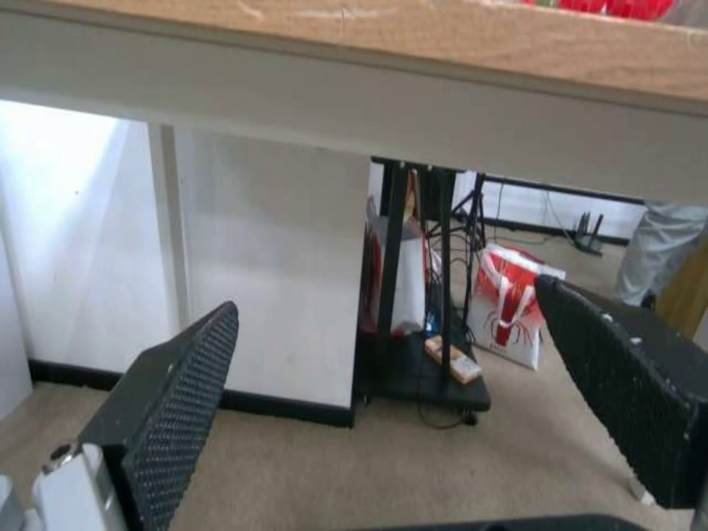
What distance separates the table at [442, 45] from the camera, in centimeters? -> 15.4 centimeters
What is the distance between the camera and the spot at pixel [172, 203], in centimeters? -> 76.0 centimeters
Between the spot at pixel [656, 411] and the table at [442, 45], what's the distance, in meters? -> 0.128 meters
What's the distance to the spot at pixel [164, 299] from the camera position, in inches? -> 36.7 inches
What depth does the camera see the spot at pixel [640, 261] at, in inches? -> 57.2 inches
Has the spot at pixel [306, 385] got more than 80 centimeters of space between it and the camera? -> yes
